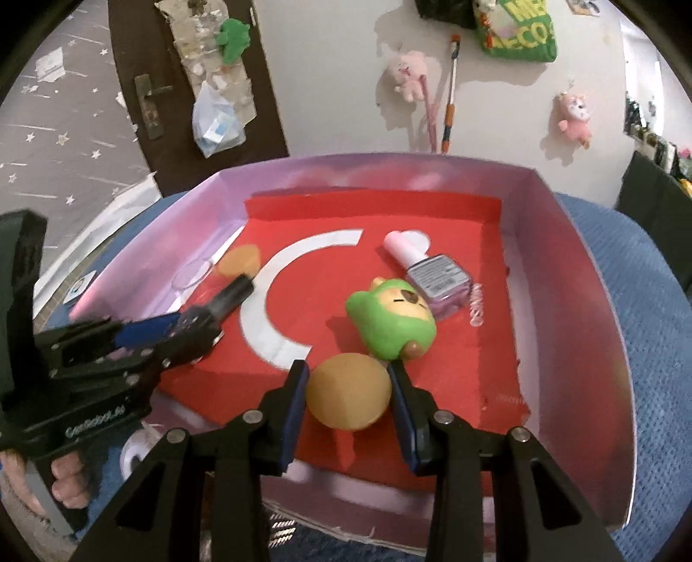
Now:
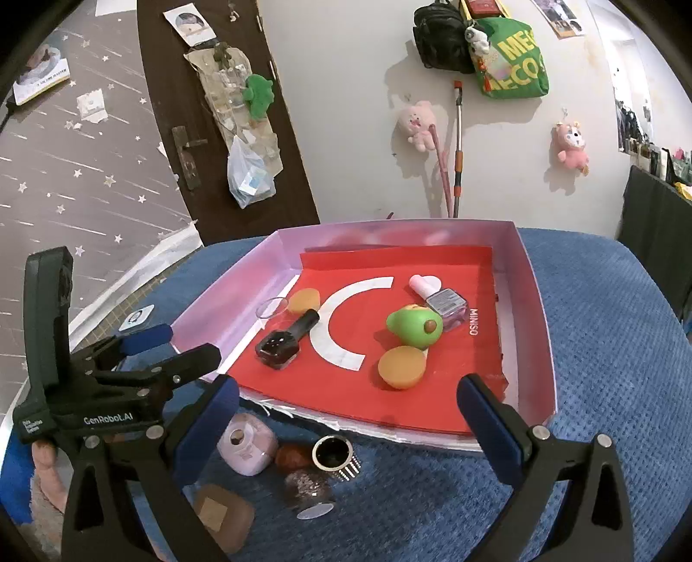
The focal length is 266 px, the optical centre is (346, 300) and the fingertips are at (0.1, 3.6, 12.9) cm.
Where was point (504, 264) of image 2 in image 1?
[515, 224]
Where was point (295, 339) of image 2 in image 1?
[216, 317]
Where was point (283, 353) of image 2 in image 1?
[197, 339]
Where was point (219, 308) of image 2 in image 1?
[146, 272]
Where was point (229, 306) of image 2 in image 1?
[158, 270]
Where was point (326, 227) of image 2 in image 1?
[281, 165]
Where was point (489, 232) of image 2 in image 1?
[499, 180]
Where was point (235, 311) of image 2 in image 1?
[164, 276]
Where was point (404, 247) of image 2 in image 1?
[380, 191]
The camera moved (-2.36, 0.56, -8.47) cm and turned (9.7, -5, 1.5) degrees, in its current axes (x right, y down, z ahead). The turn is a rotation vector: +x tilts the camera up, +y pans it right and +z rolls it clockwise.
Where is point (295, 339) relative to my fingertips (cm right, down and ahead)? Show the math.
In image 1: (216, 317)
Lens distortion: too large to triangulate
Depth ≈ 24.8 cm
Right of the camera ≈ -4.9 cm
Down from the camera ≈ 3.7 cm
Offset = (right, down, depth) - fingertips = (-4.9, 3.7, 24.8) - (0.1, 3.6, 12.9) = (-5.0, 0.1, 11.9) cm
Is that point where the fingertips would close? no
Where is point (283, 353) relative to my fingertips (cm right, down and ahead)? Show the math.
In image 1: (197, 339)
Lens distortion: too large to triangulate
Depth ≈ 23.8 cm
Right of the camera ≈ -5.9 cm
Down from the camera ≈ 4.9 cm
Offset = (right, down, depth) - fingertips = (-5.9, 4.9, 23.8) - (0.1, 3.6, 12.9) = (-6.0, 1.3, 10.9) cm
Is that point where the fingertips would close? no
